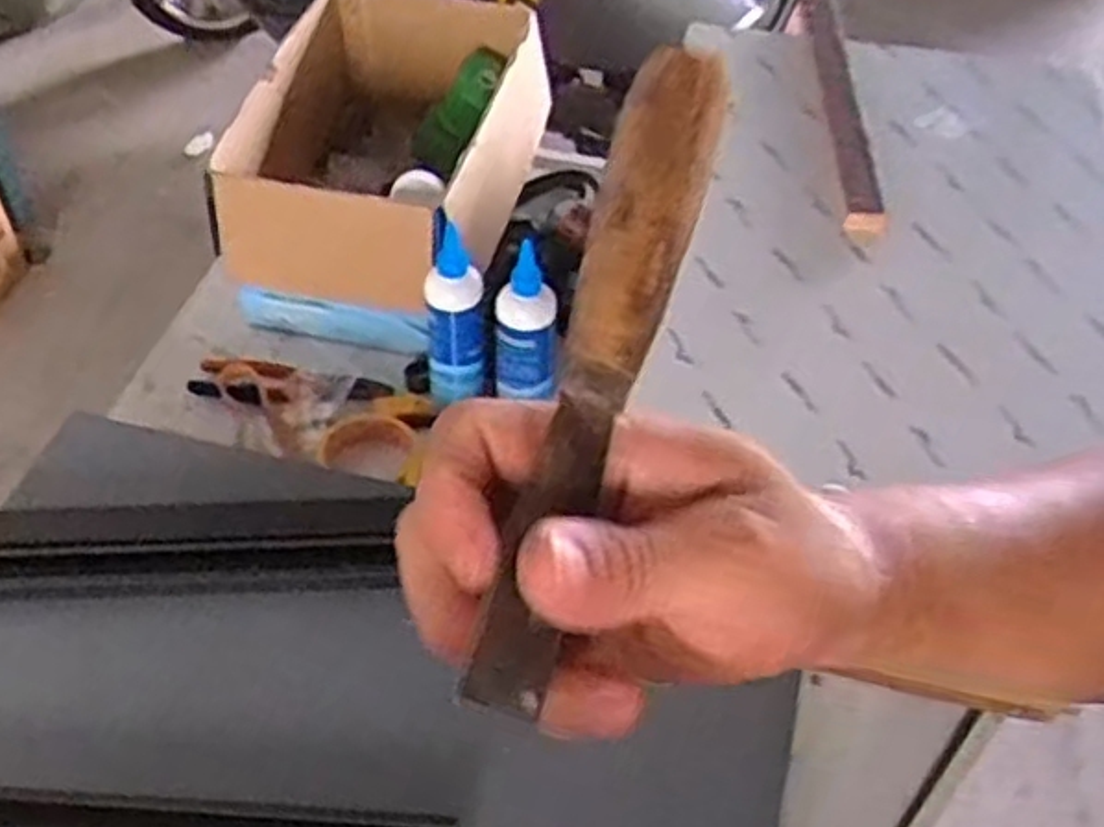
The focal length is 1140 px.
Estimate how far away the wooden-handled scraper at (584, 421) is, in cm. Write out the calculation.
Opposite edges: (691, 50), (507, 712)
Real span ≈ 15.3 cm
Span in the image = √((691 − 507)² + (712 − 50)²) = 687 px
Distance = focal length × real span / span in the image = 1140 × 15.3 / 687 = 25.4 cm
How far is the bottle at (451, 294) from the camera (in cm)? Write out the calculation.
Opposite edges: (443, 210), (453, 404)
Real span ≈ 16.6 cm
Span in the image = √((453 − 443)² + (404 − 210)²) = 194 px
Distance = focal length × real span / span in the image = 1140 × 16.6 / 194 = 97.5 cm
